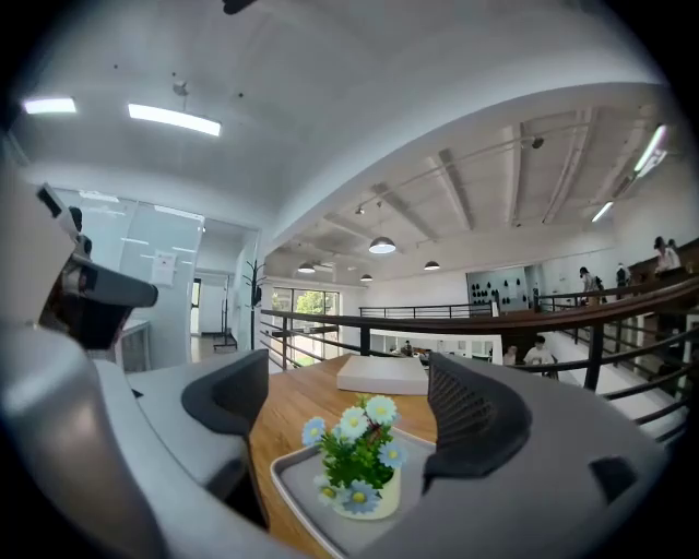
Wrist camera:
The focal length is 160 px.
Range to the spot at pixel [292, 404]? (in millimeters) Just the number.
436

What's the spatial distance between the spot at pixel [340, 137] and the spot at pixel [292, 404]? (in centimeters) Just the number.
243.6

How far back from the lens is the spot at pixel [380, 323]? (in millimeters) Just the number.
1041

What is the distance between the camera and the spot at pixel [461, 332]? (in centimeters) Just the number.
70.8

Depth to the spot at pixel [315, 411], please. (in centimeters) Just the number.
41.1

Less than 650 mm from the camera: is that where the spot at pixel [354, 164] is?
nope

